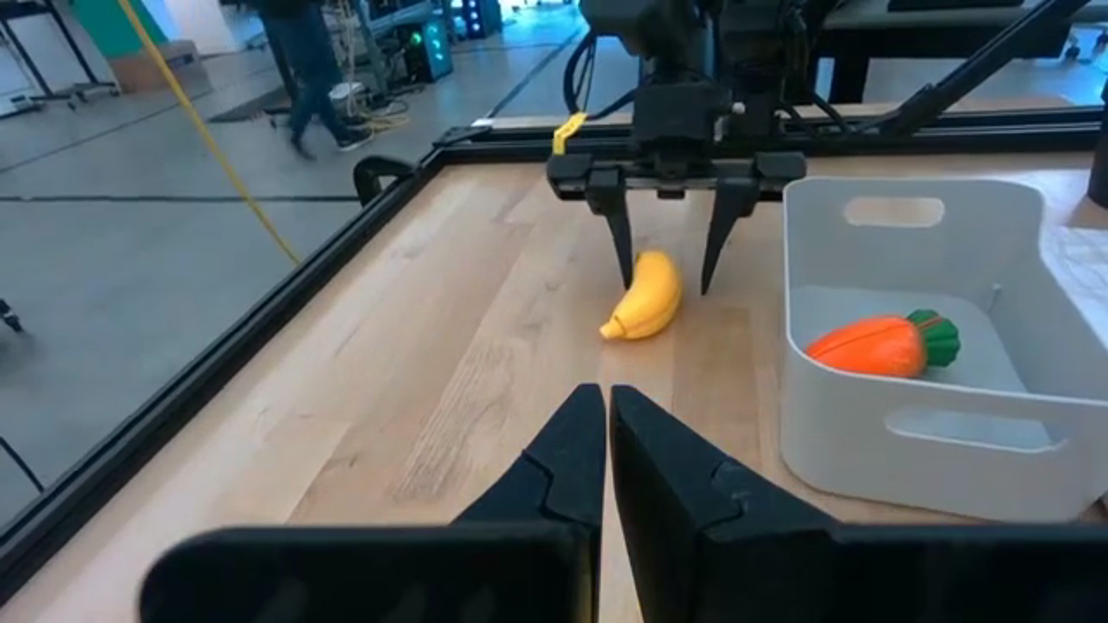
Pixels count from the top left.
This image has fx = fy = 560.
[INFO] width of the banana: 1.4 in.
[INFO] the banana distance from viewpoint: 14.2 in.
